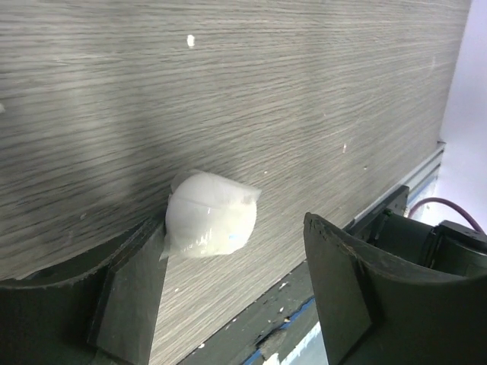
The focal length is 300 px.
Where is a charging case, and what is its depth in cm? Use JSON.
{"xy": [209, 215], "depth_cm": 12.8}
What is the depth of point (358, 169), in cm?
31.3
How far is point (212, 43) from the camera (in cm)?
14.6
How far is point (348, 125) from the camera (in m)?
0.271
